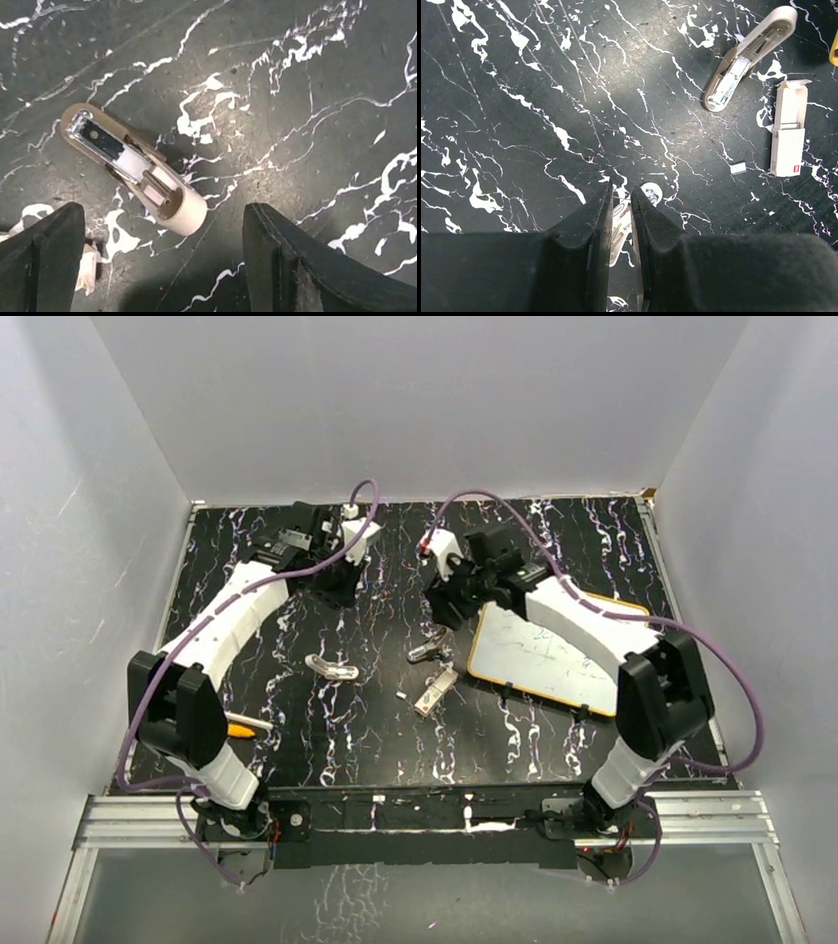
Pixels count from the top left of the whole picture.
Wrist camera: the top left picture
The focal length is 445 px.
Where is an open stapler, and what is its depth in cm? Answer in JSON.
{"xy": [134, 167], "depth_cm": 25.4}
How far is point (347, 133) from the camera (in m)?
0.274
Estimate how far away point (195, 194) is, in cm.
21.3
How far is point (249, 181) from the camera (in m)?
0.276
